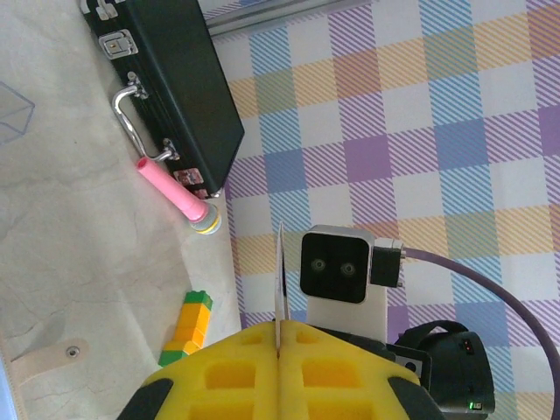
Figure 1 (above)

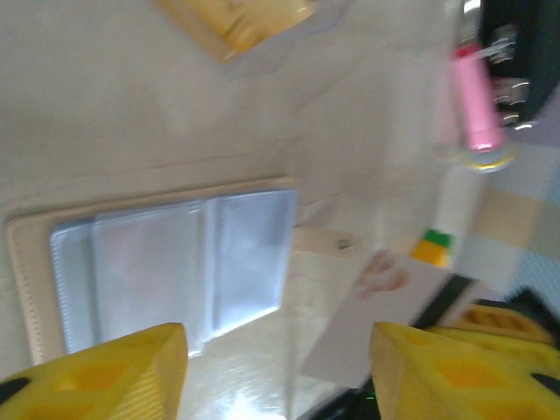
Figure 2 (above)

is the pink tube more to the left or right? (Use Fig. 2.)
right
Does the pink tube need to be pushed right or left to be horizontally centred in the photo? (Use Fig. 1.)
right
